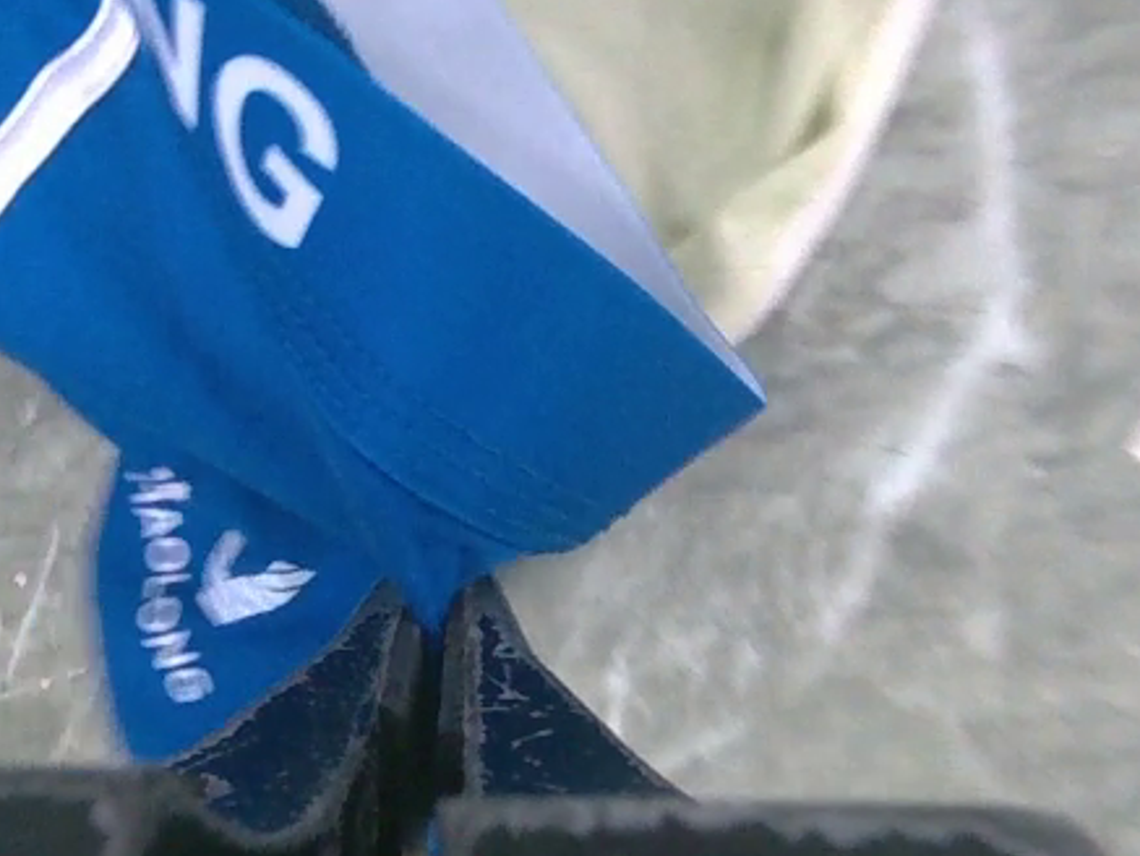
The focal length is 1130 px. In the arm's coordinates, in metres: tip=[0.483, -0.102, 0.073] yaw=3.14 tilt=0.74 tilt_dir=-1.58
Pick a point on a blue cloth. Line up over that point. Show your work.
Blue cloth: at (392, 390)
Where the gripper would land: (460, 489)
Gap right in the image ≈ -0.008 m
Gap up in the image ≈ 0.024 m
Image right, in the arm's axes = (cos(yaw), sin(yaw)) = (cos(3.14), sin(3.14)) = (-1.000, 0.002)
Image up, in the arm's axes = (-sin(yaw), cos(yaw)) = (-0.002, -1.000)
Move = gap right × image right + gap up × image up = -0.008 × (-1.000, 0.002) + 0.024 × (-0.002, -1.000) = (0.008, -0.024) m
Target = tip + move = (0.483, -0.102) + (0.008, -0.024) = (0.491, -0.126) m
Length of the move = √(0.008² + (-0.024)²) = 0.025 m
Already lined up (within 0.02 m)? 0.025 ≥ 0.02, so no
